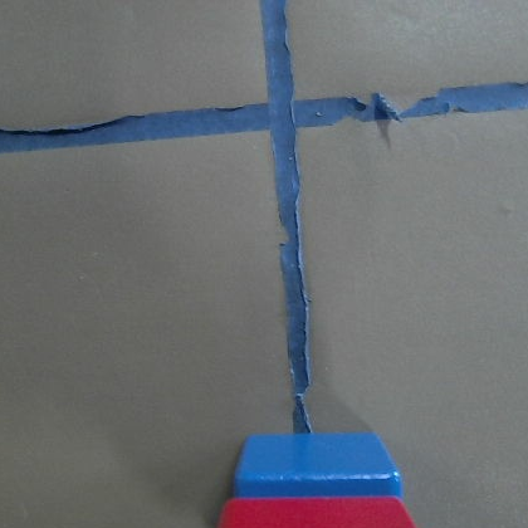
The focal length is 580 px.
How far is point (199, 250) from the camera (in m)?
0.221
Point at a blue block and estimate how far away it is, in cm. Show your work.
Pixel: (291, 464)
Edge pixels: (237, 466), (393, 464)
Size in pixels = √((393 - 237)² + (466 - 464)²) = 156 px
Actual size ≈ 4.8 cm
Distance = focal length · actual size / size in pixels = 580 · 4.8 / 156 = 17.8 cm
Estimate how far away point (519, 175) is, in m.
0.218
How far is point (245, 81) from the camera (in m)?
0.219
